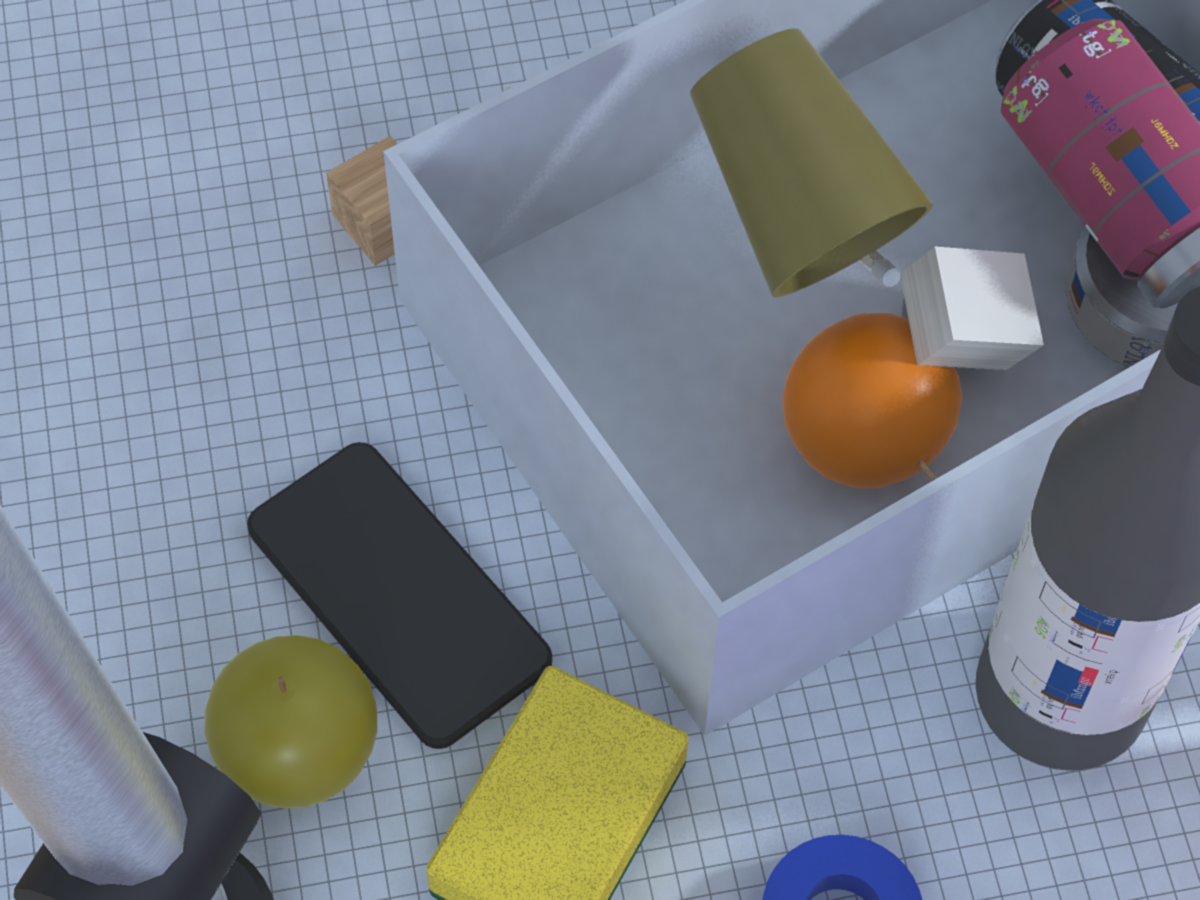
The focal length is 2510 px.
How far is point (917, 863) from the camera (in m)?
1.051
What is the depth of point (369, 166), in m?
1.176
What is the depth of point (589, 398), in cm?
115.5
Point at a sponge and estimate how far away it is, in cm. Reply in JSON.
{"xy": [560, 799], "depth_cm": 103.1}
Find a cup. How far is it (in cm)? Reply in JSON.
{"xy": [802, 162], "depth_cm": 103.5}
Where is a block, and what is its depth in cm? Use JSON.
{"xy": [971, 308], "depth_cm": 106.5}
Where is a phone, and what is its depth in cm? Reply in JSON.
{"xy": [400, 594], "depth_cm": 110.0}
